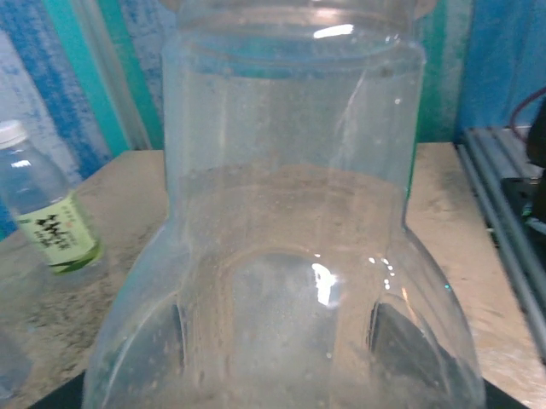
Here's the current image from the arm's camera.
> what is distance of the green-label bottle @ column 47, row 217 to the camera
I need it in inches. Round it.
14 in
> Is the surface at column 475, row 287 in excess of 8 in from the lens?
Yes
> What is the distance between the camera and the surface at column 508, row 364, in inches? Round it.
10 in
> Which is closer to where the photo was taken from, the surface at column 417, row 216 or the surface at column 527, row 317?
The surface at column 527, row 317
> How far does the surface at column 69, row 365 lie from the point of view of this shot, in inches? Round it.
13 in
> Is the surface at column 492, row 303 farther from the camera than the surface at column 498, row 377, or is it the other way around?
The surface at column 492, row 303
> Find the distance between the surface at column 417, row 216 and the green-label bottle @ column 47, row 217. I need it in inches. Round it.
17 in
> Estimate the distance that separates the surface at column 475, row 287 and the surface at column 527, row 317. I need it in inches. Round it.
2 in
